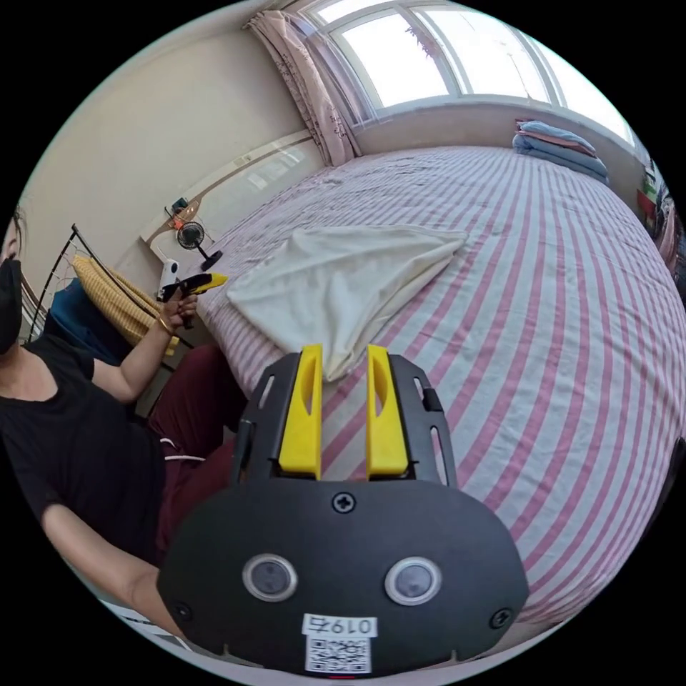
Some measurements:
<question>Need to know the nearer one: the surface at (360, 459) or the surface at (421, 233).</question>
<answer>The surface at (360, 459) is closer to the camera.</answer>
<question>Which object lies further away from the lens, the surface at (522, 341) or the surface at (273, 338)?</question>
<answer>That's the surface at (273, 338).</answer>
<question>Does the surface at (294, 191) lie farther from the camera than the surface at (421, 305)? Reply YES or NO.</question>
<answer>YES</answer>
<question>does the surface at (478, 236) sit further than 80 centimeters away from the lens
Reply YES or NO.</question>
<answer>NO</answer>
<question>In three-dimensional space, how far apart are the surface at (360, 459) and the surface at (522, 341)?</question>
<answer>Looks like 25.6 centimeters.</answer>
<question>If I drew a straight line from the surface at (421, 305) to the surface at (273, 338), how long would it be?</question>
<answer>They're about 28.7 centimeters apart.</answer>
